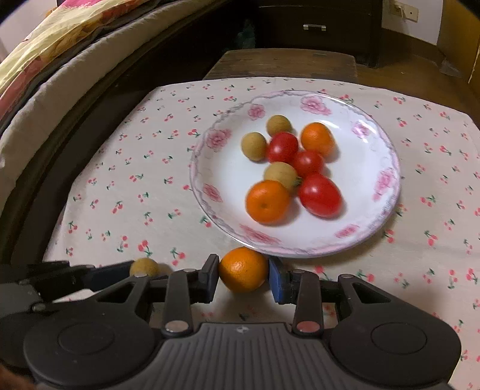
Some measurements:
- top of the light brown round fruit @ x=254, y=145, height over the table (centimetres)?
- roughly 3 centimeters
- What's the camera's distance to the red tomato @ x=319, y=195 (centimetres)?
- roughly 16 centimeters
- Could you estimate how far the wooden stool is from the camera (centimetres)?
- roughly 35 centimeters
